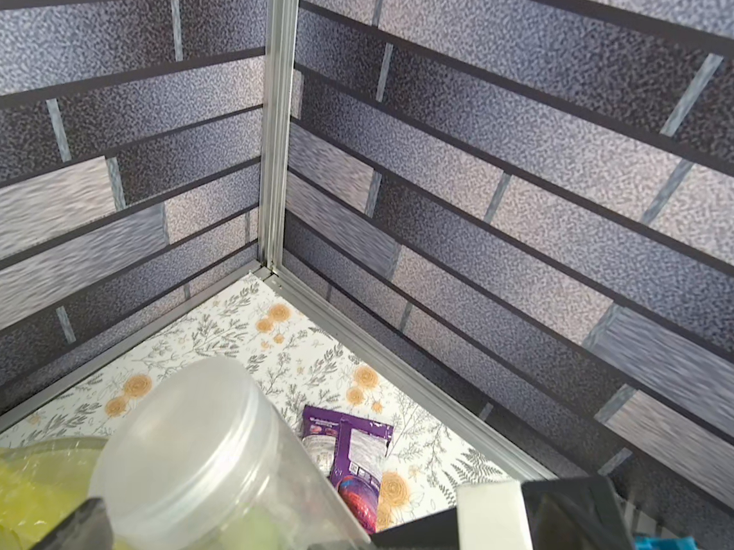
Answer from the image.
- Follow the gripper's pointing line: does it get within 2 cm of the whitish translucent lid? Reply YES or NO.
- NO
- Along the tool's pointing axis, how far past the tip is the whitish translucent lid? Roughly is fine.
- 2 cm
